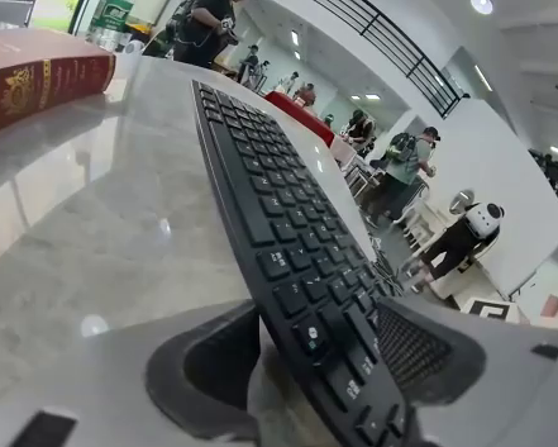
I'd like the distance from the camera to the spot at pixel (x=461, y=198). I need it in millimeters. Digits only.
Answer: 2560
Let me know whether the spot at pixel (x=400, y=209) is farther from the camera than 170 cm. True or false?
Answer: true
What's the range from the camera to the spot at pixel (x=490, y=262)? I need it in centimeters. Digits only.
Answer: 173.6
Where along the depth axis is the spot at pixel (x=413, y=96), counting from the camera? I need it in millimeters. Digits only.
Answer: 3562
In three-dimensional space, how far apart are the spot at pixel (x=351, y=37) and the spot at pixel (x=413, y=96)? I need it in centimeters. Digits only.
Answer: 219.6
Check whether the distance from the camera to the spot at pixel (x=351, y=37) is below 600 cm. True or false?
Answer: true
